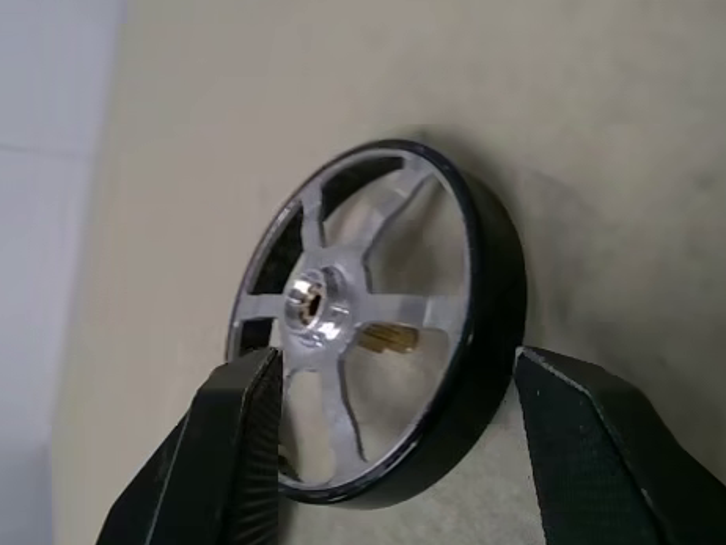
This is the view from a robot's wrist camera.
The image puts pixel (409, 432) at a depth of 4.6 inches.
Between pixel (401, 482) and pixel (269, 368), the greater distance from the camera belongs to pixel (401, 482).
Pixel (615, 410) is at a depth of 3.1 inches.
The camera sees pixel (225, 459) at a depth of 2.6 inches.
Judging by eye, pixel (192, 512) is 2.4 inches from the camera.
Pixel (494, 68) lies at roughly 5.2 inches from the camera.
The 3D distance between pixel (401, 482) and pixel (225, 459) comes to 2.6 inches.
